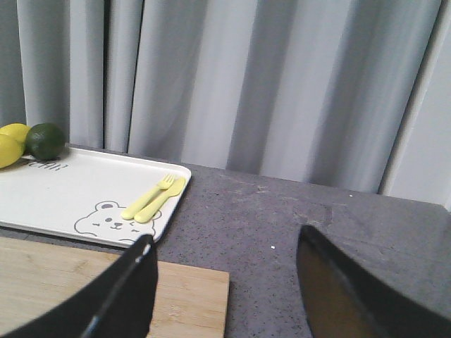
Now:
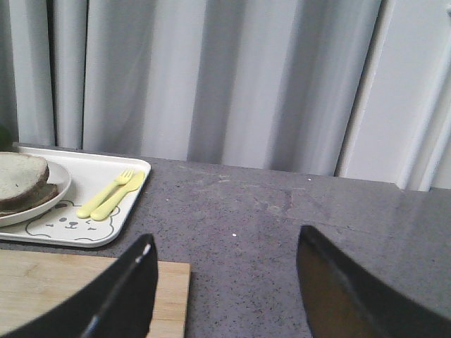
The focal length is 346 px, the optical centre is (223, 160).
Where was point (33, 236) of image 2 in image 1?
[81, 234]
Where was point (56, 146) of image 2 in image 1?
[104, 149]
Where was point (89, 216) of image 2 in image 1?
[133, 218]
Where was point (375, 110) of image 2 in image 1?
[425, 127]
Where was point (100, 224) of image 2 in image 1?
[143, 226]
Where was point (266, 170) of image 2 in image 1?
[306, 184]
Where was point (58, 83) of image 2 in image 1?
[109, 89]
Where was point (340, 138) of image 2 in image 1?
[385, 155]
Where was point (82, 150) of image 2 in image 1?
[127, 153]
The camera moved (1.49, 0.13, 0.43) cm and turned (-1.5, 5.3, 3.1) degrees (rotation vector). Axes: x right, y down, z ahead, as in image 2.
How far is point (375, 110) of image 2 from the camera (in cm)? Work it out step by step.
Match in image 1: (425, 127)
Lens distortion: small
With the camera's turn undone = (425, 127) rotated by (1.5, -5.3, -3.1) degrees = (383, 110)
Disparity in x = 383 - 375 = 8 px, too small to triangulate
Depth by eye ≈ 68.4 cm
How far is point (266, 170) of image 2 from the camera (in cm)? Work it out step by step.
Match in image 1: (306, 184)
Lens distortion: small
With the camera's turn undone = (306, 184) rotated by (1.5, -5.3, -3.1) degrees = (274, 171)
Disparity in x = 274 - 266 = 8 px, too small to triangulate
Depth by eye ≈ 74.4 cm
